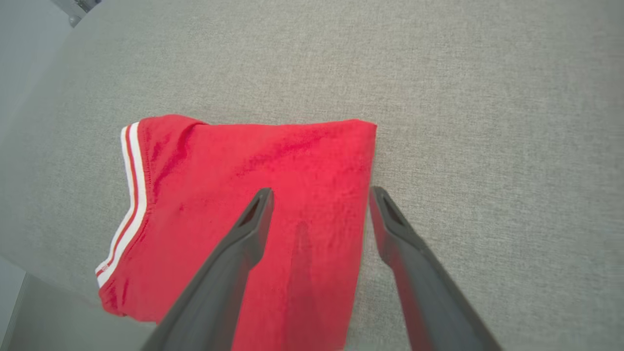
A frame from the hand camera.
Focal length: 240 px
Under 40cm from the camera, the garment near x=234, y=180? Yep.
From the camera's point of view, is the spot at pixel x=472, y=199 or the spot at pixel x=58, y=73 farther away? The spot at pixel x=58, y=73.
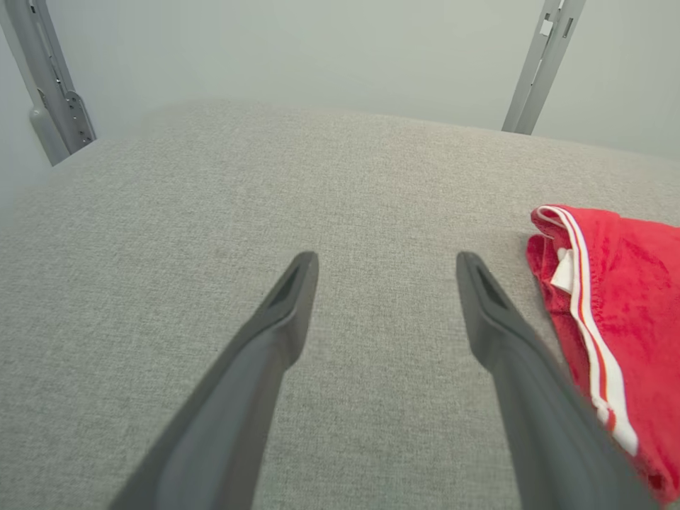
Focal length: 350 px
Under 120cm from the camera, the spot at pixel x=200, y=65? Yep.
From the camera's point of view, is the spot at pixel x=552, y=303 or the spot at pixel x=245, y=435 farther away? The spot at pixel x=552, y=303.
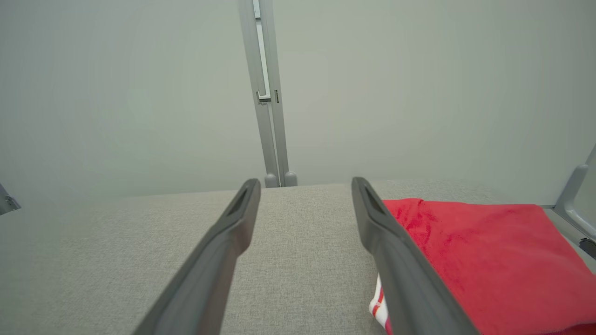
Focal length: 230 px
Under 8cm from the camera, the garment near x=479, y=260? Nope.
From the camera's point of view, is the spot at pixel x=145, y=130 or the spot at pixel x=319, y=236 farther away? The spot at pixel x=145, y=130.
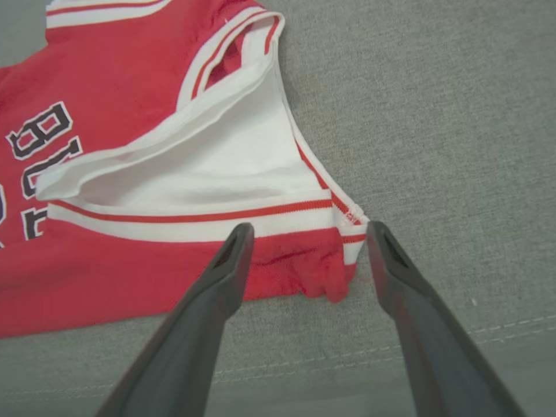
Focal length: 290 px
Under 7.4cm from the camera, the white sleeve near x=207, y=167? Nope.
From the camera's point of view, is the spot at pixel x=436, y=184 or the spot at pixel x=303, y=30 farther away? The spot at pixel x=303, y=30.
